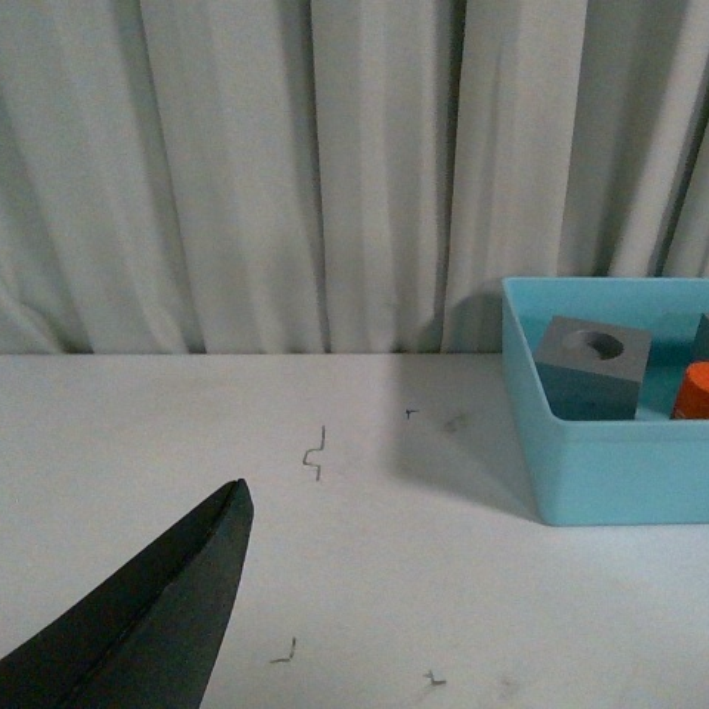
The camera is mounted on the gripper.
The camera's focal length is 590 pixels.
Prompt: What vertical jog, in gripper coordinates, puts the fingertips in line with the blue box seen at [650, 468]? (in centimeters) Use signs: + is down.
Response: 19.2

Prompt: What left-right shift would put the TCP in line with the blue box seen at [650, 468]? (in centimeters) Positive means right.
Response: 14.5

